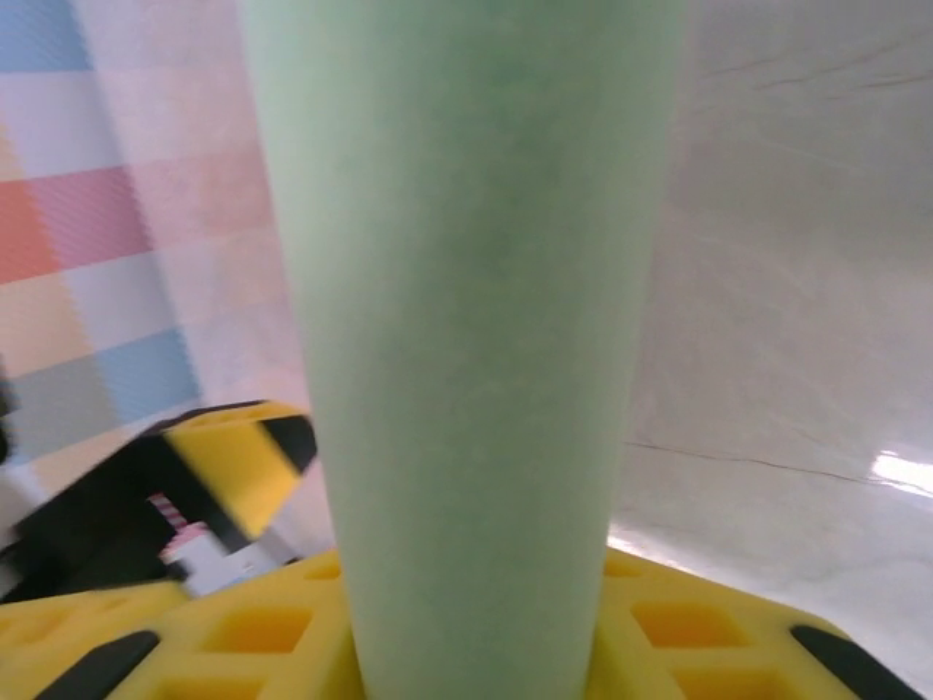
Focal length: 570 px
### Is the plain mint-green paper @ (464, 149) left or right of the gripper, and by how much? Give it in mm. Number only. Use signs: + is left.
+1

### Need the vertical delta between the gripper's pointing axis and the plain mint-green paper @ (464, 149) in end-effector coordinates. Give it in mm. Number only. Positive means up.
+68

